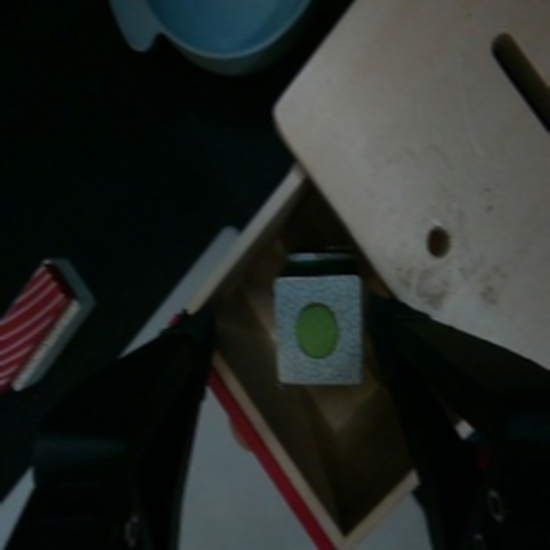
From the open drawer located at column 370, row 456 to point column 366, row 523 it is 3.5 cm.
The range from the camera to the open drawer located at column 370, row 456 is 17.9 cm.
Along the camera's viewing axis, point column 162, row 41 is 24.7 cm out.
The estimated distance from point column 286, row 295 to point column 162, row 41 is 19.2 cm.
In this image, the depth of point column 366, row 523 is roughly 14.6 cm.
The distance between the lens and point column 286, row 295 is 14.6 cm.
